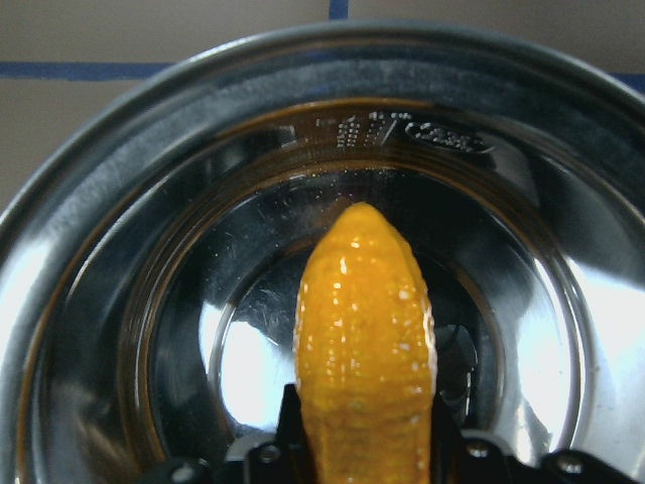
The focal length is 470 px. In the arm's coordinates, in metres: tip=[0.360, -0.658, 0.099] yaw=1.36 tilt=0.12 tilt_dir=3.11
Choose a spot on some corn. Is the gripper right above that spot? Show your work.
Corn: at (364, 340)
Going straight down, the gripper lands at: (360, 414)
Error right in the image ≈ 0.000 m
Error up in the image ≈ 0.035 m
Image right, in the arm's axes = (cos(yaw), sin(yaw)) = (cos(1.36), sin(1.36)) = (0.209, 0.978)
Image up, in the arm's axes = (-sin(yaw), cos(yaw)) = (-0.978, 0.209)
Move = error right * image right + error up * image up = 0.000 * (0.209, 0.978) + 0.035 * (-0.978, 0.209) = (-0.034, 0.007) m
Target = tip + move = (0.360, -0.658) + (-0.034, 0.007) = (0.326, -0.651) m
Length of the move = sqrt((-0.034)^2 + 0.007^2) = 0.035 m
Lined up (within 0.02 m)? 0.035 >= 0.02, so no
